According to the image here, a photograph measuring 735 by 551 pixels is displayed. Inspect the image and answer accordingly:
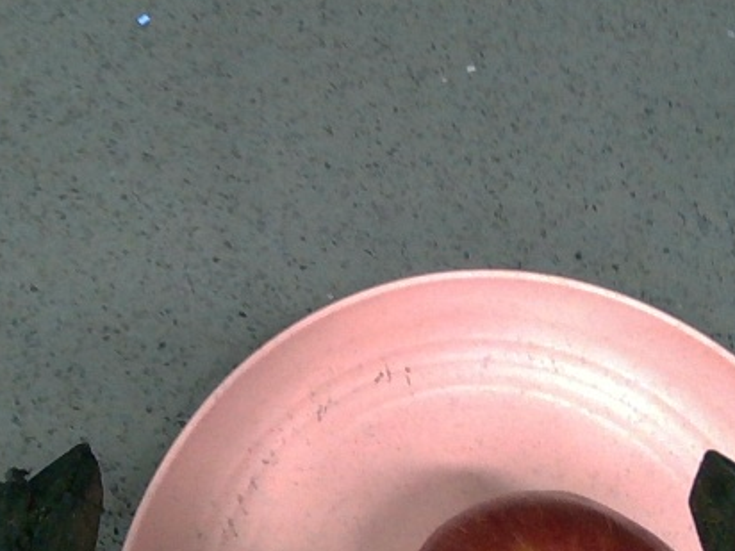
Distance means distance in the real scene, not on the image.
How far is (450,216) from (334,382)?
0.295 ft

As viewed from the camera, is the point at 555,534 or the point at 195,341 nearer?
the point at 555,534

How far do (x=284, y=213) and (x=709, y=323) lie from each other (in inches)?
6.45

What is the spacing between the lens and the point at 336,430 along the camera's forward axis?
22.1 cm

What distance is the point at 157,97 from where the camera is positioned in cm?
29.2

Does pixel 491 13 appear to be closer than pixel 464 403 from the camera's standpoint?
No

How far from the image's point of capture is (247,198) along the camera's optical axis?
0.27m

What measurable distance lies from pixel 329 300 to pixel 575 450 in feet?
0.32

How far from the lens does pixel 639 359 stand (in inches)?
9.34

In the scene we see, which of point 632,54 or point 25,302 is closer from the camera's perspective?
point 25,302

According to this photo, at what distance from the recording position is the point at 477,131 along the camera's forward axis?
0.30 metres

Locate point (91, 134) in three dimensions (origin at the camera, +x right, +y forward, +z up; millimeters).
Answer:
(-109, 280, 55)

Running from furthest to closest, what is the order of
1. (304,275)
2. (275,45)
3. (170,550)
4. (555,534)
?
(275,45), (304,275), (170,550), (555,534)

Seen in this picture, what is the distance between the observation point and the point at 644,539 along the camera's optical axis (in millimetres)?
155

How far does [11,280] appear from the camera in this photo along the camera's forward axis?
245mm

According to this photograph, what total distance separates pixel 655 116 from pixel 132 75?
8.74 inches

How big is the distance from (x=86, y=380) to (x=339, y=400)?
8.6 centimetres

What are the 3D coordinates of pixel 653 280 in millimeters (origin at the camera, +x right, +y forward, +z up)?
(108, 278, -3)

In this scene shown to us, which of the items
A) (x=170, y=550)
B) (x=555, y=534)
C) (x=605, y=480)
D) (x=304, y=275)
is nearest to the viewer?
(x=555, y=534)

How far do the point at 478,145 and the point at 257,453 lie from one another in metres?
0.16

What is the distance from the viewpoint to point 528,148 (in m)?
0.30

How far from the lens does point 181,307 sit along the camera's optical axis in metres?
0.25

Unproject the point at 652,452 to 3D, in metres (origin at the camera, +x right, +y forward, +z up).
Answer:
(0.094, 0.235, -0.058)
